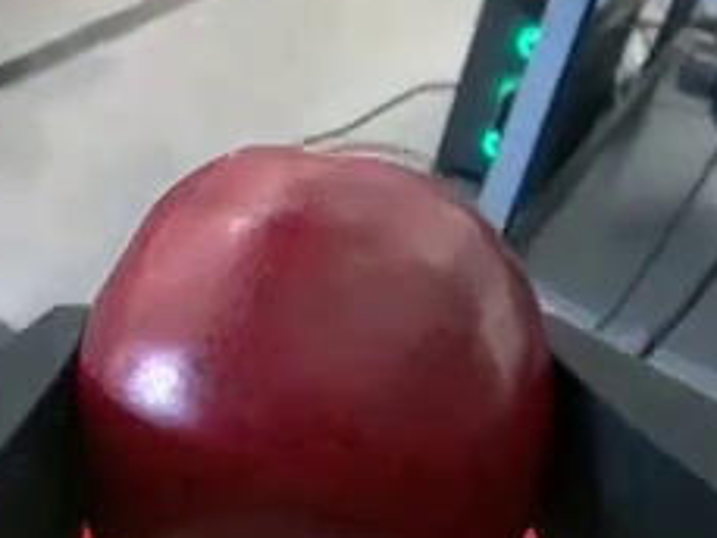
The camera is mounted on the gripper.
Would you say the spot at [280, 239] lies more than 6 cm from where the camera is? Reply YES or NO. YES
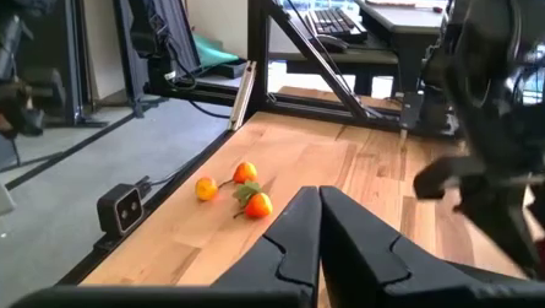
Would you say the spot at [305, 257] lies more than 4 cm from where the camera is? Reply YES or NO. YES
